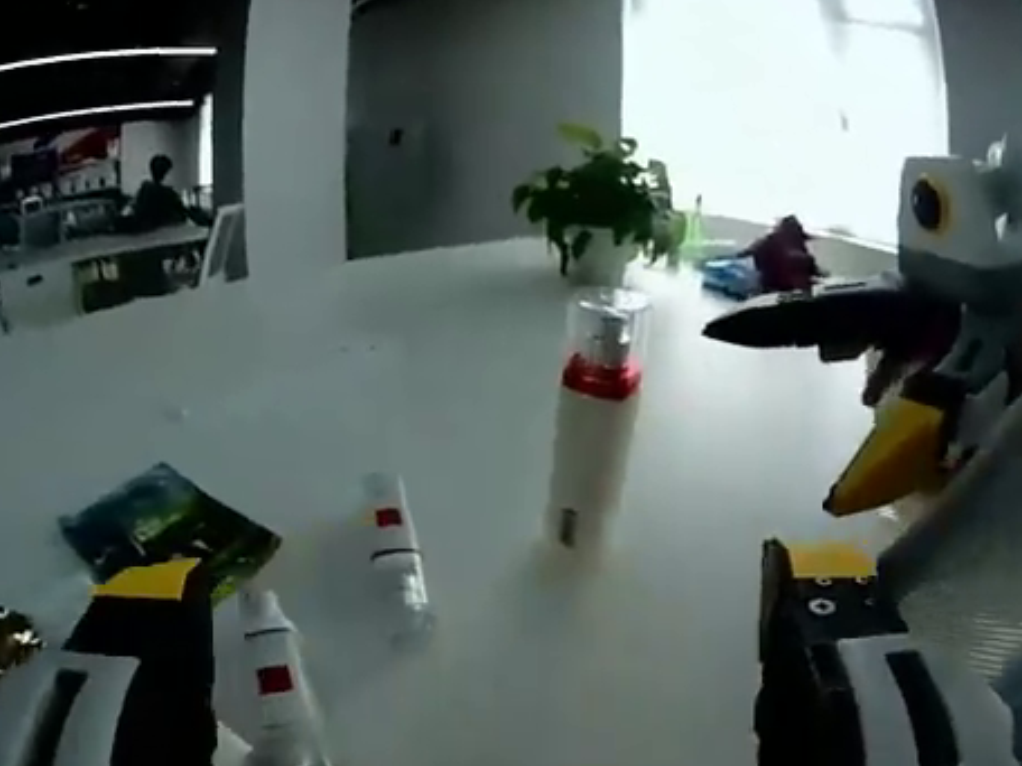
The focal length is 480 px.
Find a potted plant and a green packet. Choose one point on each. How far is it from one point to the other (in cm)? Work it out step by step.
Potted plant: at (595, 209), depth ≈ 95.3 cm
Green packet: at (158, 518), depth ≈ 26.7 cm
Offset in the image plane ≈ 62.2 cm
Depth offset = 95.3 - 26.7 = 68.6 cm
Distance = √(offset in the image plane² + depth offset²) = √(62.2² + 68.6²) = 92.6 cm
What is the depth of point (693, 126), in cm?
213.2
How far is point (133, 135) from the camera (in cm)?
422.1
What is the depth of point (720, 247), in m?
1.44
